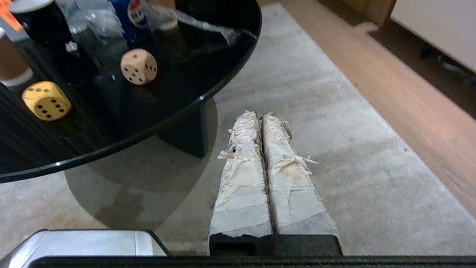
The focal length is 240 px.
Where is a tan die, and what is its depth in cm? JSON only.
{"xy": [139, 66], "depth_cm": 43.8}
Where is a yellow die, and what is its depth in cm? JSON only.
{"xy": [46, 101], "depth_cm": 39.7}
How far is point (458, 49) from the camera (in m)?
0.97
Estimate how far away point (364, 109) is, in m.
0.96
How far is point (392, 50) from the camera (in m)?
1.20
